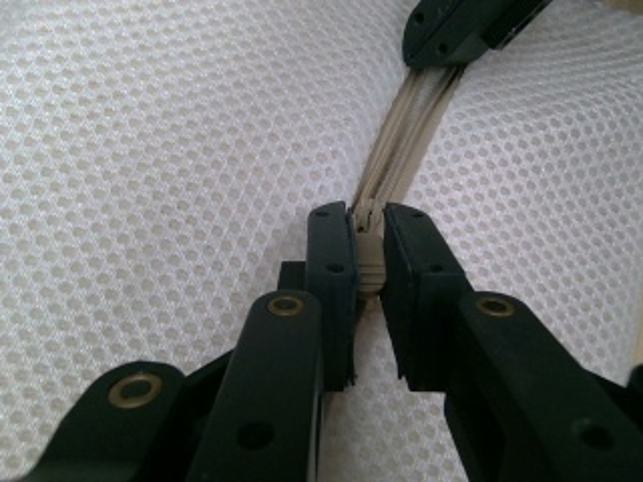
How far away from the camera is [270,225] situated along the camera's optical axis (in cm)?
11.3

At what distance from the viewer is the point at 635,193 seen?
5.21 inches

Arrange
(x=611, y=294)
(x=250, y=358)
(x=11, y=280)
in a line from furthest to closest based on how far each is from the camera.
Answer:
(x=611, y=294) > (x=11, y=280) > (x=250, y=358)

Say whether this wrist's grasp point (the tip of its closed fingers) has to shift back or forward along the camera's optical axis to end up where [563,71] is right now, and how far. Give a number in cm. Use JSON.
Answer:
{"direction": "forward", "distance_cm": 2.9}

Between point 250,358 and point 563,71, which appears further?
point 563,71

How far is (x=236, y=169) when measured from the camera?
11.9cm

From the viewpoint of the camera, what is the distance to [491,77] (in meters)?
0.14

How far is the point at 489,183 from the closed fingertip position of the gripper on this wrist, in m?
0.04

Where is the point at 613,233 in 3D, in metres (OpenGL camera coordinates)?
(0.088, 0.002, -0.128)

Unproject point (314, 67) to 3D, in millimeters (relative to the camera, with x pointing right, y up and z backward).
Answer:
(-2, 51, -129)

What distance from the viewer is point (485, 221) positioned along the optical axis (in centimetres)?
12.2

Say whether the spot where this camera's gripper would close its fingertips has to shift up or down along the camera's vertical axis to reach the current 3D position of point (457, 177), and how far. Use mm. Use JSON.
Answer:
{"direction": "up", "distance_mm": 20}

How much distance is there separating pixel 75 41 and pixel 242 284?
8.3 centimetres

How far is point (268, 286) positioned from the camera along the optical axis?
108 millimetres

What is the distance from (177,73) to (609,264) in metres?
0.14

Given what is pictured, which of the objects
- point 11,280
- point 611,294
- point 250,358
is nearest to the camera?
point 250,358

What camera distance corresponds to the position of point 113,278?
0.11 metres

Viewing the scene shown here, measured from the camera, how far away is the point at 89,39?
12.3 cm

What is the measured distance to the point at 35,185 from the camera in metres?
0.11

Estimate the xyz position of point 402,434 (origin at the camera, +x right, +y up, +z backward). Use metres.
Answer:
(0.020, -0.048, -0.107)

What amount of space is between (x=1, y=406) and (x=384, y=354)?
85mm

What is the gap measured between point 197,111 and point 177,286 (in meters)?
0.05

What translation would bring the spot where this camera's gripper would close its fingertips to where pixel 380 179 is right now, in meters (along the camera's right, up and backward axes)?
(0.002, 0.018, -0.002)

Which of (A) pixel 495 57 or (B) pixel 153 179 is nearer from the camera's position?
(B) pixel 153 179

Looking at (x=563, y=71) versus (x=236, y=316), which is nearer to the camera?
(x=236, y=316)

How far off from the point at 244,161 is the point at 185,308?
1.64 inches

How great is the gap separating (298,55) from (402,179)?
0.05 m
